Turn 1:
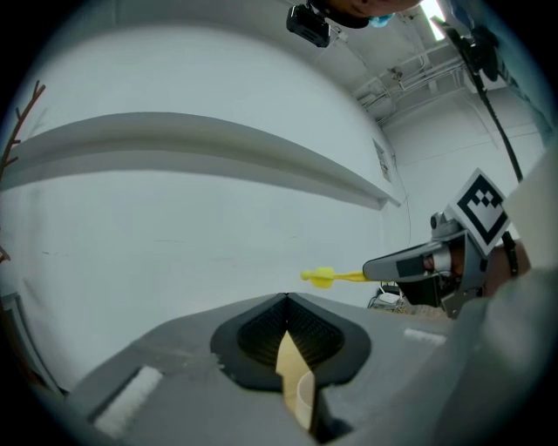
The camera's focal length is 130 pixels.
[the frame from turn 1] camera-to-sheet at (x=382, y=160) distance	51.3 inches
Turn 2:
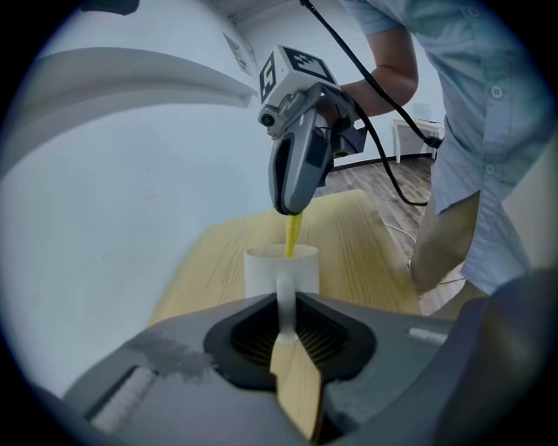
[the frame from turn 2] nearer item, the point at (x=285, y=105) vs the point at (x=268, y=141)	the point at (x=285, y=105)
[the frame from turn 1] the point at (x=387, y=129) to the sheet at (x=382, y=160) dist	41.2 inches
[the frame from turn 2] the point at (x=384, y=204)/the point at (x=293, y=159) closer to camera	the point at (x=293, y=159)
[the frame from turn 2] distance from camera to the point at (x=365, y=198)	11.9 inches
